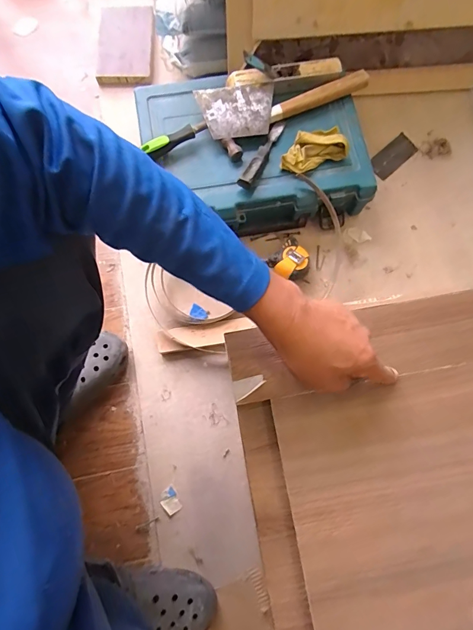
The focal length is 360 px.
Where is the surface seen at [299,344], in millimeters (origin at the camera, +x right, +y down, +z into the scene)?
(57, 27, 328)

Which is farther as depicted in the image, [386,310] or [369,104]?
[369,104]

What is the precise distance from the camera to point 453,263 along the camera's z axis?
723mm

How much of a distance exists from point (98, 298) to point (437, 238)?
27.03 inches

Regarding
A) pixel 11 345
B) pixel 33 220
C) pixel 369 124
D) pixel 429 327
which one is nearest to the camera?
pixel 33 220

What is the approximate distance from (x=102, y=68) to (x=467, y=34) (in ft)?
2.495

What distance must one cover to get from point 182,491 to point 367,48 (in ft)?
3.011

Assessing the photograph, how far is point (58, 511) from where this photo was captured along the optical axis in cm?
32.1

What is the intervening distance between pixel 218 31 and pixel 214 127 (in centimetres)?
24.8

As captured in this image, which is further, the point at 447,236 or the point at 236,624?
the point at 447,236

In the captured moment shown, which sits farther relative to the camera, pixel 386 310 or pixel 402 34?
pixel 402 34

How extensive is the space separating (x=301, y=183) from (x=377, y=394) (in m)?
0.409

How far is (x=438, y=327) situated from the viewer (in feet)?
1.446

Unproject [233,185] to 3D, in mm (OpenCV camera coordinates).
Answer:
(-5, -232, 653)

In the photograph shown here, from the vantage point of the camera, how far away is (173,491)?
62.5cm

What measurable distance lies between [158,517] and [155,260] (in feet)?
1.650

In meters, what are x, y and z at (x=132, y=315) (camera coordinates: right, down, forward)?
(-0.203, 0.002, 0.708)

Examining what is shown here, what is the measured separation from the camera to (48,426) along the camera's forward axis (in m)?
0.394

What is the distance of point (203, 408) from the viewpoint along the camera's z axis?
0.659 m

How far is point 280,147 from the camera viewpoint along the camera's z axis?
0.674 meters

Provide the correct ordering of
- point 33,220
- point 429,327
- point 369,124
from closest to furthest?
point 33,220, point 429,327, point 369,124

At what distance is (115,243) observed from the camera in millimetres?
312

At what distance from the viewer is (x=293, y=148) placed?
65.8cm
